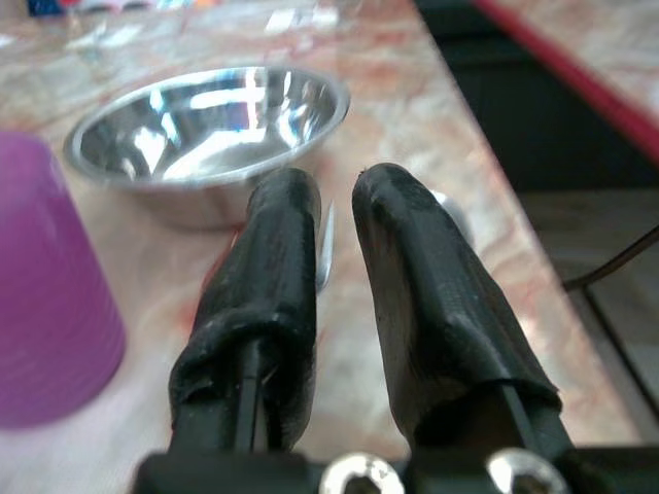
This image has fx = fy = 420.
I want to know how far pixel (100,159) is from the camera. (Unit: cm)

21.6cm

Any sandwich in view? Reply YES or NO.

NO

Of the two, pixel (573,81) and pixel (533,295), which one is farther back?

pixel (573,81)

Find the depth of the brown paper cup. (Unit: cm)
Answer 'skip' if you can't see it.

skip

